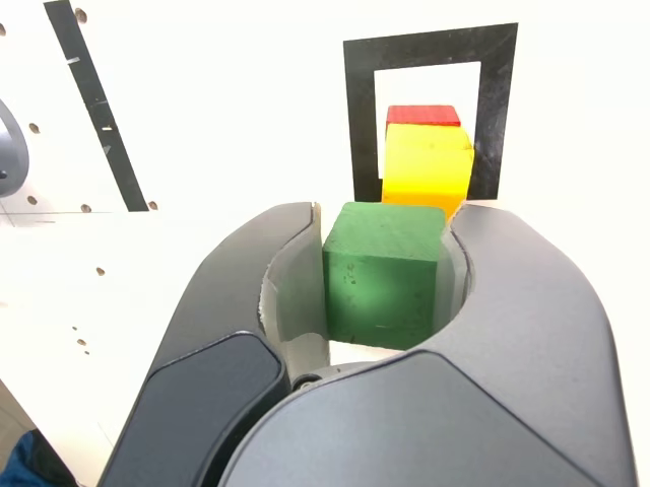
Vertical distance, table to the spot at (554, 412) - 221 mm
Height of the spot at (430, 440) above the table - 227 mm
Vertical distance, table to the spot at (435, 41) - 0 mm
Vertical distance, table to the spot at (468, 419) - 224 mm
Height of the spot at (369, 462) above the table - 231 mm
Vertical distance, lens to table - 260 mm
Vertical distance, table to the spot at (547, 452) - 227 mm
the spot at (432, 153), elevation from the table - 80 mm
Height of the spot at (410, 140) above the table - 69 mm
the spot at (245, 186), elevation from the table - 0 mm
